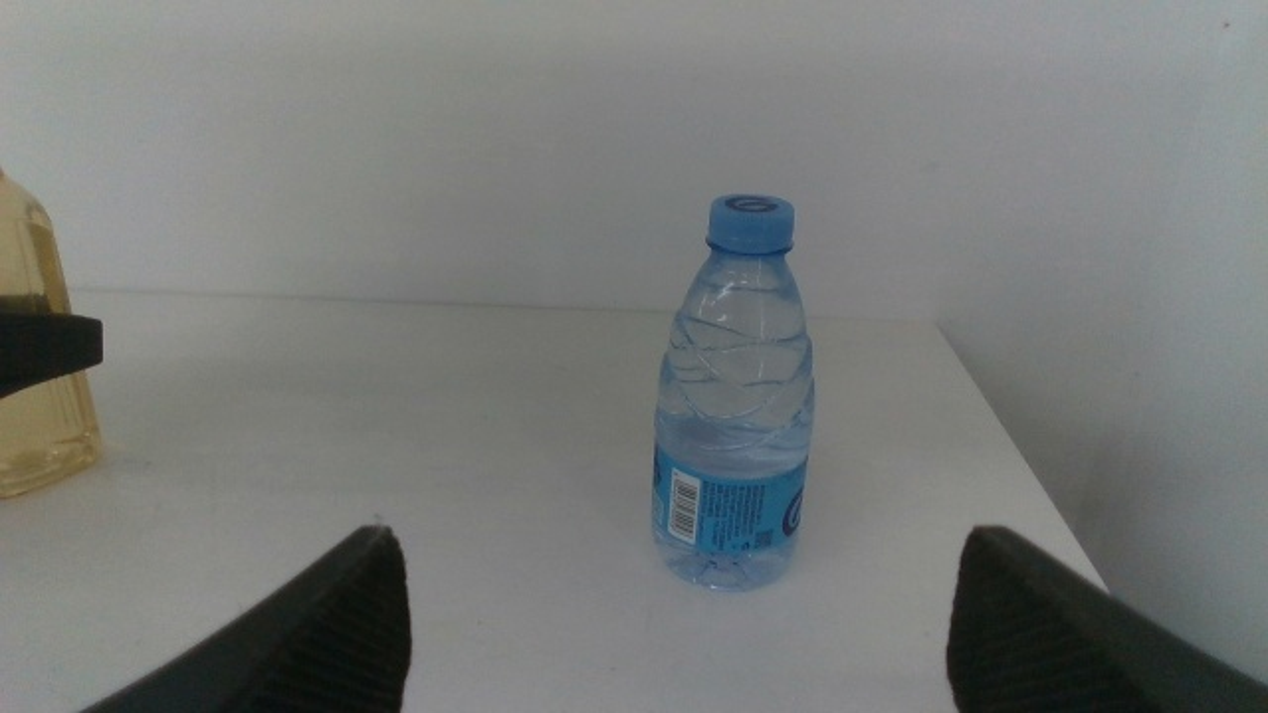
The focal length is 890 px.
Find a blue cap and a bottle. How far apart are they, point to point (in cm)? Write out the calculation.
Blue cap: pixel (749, 218), depth ~ 32.6 cm
Bottle: pixel (738, 377), depth ~ 34.5 cm
Difference across the image ~ 5.8 cm
Depth difference = 34.5 - 32.6 = 1.9 cm
Total distance = sqrt(difference across the image**2 + depth difference**2) = sqrt(5.8**2 + 1.9**2) = 6.1 cm
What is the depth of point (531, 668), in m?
0.34
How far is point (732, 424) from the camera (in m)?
0.35
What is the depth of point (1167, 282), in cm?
58.5
